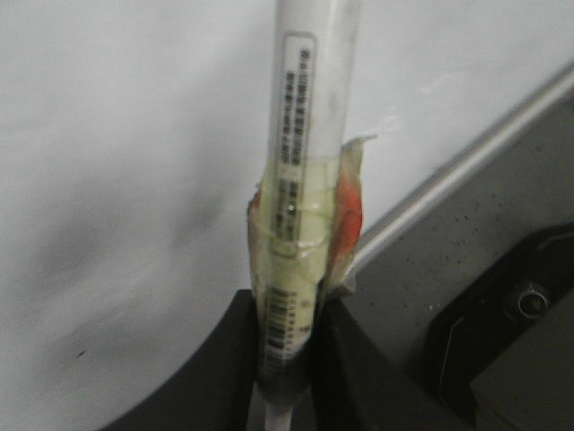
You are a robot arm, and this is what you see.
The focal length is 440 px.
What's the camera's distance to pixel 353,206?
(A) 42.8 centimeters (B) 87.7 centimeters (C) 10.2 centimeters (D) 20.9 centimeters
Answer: C
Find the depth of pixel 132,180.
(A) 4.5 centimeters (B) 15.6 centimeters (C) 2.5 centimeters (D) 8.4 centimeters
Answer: B
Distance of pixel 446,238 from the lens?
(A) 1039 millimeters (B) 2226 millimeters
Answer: A
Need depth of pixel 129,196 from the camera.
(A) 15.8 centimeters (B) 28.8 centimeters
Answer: A
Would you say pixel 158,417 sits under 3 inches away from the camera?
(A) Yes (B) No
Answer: A
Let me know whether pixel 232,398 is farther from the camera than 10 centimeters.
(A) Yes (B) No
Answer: B
